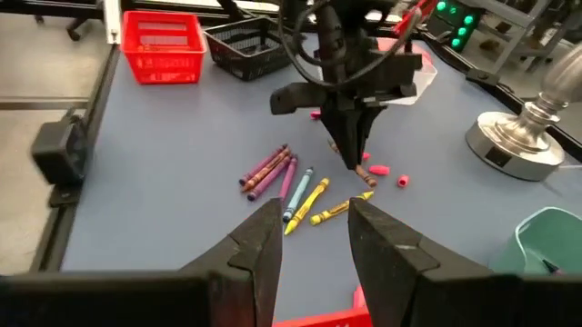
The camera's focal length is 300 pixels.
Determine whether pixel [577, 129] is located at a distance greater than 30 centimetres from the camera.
Yes.
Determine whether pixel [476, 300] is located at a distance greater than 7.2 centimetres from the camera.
No.
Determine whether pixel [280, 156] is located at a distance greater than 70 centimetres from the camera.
No.
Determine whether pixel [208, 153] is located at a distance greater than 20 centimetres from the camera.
Yes.
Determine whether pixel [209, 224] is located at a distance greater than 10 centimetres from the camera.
Yes.
